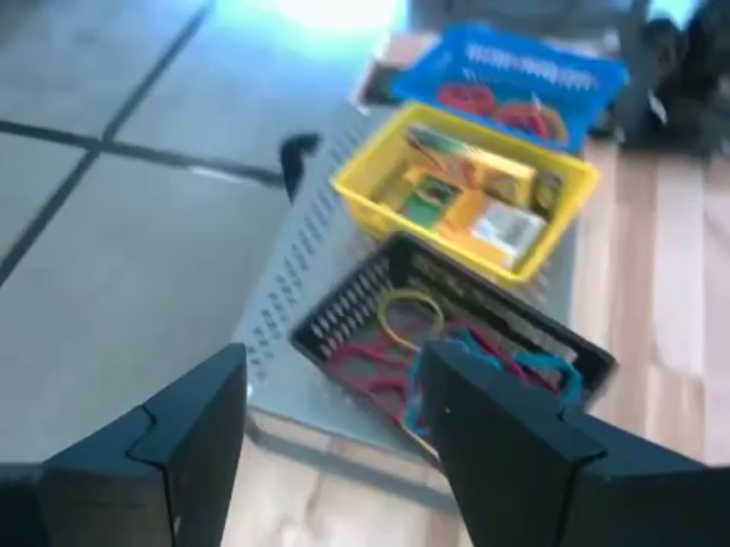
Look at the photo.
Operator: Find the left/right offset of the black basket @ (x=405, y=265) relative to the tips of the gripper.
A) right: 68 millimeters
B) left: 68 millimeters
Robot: A
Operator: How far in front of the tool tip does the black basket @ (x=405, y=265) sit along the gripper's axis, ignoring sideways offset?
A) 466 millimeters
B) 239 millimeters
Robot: B
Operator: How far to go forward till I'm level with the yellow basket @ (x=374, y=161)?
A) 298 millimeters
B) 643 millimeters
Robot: A
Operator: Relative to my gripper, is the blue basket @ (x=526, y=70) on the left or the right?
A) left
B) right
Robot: B
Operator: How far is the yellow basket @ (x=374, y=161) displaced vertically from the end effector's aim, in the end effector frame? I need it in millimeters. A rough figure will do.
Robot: Up: 9 millimeters
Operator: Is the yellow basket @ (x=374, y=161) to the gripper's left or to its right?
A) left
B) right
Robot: B
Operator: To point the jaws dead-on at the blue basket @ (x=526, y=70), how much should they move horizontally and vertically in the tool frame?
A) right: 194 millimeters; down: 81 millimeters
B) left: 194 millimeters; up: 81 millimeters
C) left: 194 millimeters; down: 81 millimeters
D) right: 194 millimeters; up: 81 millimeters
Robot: D
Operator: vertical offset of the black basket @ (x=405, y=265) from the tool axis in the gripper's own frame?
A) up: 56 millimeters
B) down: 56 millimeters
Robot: B
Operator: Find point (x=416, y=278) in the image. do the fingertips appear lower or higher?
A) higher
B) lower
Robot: B
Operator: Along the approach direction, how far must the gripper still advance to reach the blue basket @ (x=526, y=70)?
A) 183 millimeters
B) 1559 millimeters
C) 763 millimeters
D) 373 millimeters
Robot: D
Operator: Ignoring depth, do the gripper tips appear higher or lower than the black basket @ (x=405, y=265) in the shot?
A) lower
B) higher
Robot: A
